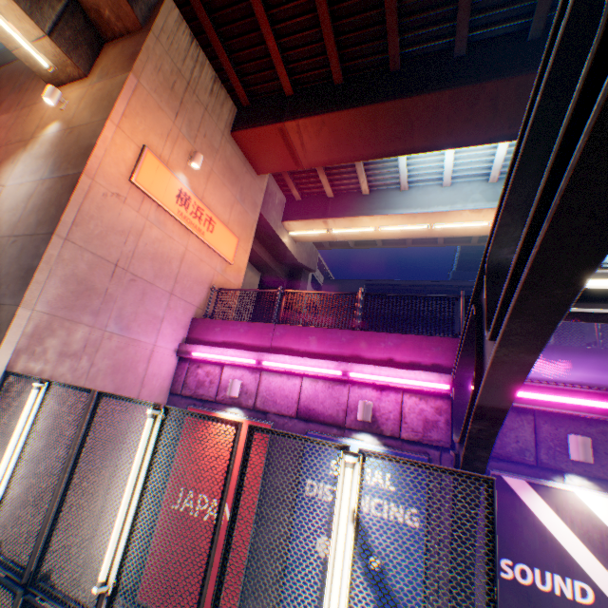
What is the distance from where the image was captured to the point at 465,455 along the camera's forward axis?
3.84 metres

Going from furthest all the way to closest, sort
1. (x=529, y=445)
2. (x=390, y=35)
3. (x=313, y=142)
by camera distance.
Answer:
(x=313, y=142) → (x=390, y=35) → (x=529, y=445)

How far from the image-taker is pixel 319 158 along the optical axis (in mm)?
11367

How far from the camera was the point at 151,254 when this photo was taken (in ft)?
26.6

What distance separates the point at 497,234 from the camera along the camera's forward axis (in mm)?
2531

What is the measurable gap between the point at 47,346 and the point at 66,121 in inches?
229

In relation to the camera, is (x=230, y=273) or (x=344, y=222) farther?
(x=344, y=222)

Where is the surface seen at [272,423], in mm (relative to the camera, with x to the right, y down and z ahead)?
(-779, 2918, 7441)

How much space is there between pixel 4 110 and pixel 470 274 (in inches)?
2201

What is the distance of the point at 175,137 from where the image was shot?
28.5 ft

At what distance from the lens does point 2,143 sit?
8656 mm

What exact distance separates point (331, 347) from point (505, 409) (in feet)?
16.2

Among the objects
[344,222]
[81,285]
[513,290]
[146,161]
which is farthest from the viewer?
[344,222]

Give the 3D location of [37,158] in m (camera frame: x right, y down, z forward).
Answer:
(-6.58, -3.60, 7.51)

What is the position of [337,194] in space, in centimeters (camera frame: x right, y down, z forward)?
(169, -551, 1526)

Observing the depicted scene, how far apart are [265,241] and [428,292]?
62.2 feet

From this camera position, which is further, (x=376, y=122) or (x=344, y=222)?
(x=344, y=222)

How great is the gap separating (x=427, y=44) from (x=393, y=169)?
4.84 m

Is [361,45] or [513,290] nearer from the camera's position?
[513,290]

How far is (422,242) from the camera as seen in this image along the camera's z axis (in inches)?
730

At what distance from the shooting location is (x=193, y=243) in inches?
375

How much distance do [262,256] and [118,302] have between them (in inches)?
407

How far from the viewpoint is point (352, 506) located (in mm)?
2826
